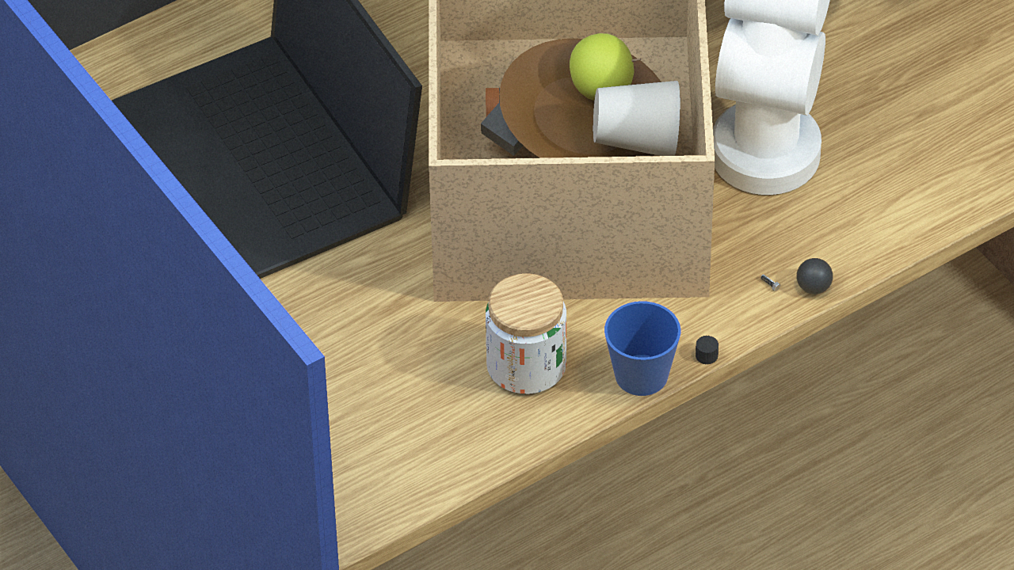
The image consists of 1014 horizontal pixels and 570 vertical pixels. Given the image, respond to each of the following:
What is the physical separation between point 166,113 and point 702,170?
678 mm

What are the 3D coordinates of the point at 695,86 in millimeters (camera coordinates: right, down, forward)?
(208, -219, 4615)

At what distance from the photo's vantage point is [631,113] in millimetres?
4529

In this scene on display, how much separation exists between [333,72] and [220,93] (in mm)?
150

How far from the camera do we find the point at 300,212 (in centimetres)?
461.6

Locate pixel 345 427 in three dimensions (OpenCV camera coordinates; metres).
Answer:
(-0.171, 0.151, 4.433)

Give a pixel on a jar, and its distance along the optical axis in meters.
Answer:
[526, 333], 4.383 meters

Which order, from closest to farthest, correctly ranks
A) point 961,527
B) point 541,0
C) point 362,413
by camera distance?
1. point 362,413
2. point 541,0
3. point 961,527

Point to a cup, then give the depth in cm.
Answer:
[638,117], 452.9 cm

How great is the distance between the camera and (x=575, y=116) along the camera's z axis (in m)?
4.625

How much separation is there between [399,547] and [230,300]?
1.213ft

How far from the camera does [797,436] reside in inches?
207.09

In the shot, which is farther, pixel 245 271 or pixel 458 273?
pixel 458 273

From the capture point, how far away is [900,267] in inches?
179.99

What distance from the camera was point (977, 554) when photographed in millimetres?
5136

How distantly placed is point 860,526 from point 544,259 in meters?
0.846

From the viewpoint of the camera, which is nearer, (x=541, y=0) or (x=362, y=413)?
(x=362, y=413)

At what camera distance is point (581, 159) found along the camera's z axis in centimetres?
438.3

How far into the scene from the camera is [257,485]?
14.230 feet
